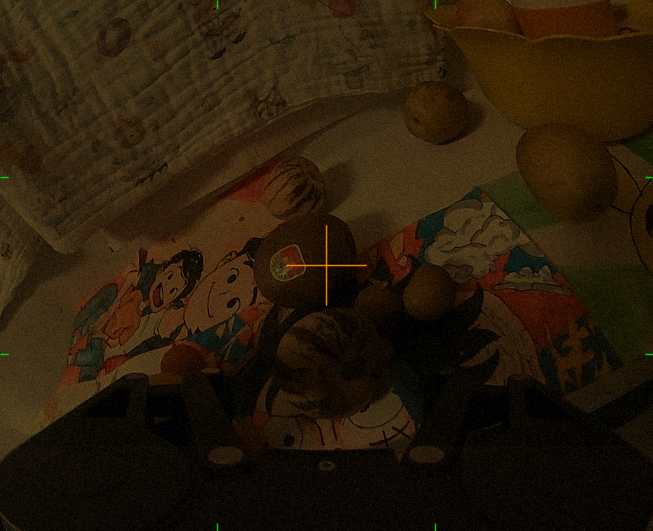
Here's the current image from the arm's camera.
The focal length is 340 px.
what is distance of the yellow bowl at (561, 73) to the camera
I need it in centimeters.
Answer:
The depth is 13.9 cm.
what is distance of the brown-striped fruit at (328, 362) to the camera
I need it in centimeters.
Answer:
I'd estimate 13.7 cm.
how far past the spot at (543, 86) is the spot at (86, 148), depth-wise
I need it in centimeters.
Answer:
I'd say 8.4 cm.
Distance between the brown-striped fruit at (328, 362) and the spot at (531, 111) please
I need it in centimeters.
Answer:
My estimate is 20.9 cm.
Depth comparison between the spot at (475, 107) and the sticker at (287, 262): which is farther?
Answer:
The spot at (475, 107) is the more distant one.
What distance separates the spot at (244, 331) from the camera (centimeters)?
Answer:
23.3 cm from the camera.
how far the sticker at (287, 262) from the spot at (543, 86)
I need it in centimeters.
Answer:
Straight line: 19.1 cm.
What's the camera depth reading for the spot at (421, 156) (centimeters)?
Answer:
26.8 cm or so.
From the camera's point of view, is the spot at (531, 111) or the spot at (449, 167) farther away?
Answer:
Farther: the spot at (449, 167)
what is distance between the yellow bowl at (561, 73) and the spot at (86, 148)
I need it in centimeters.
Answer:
36.7 cm or so.
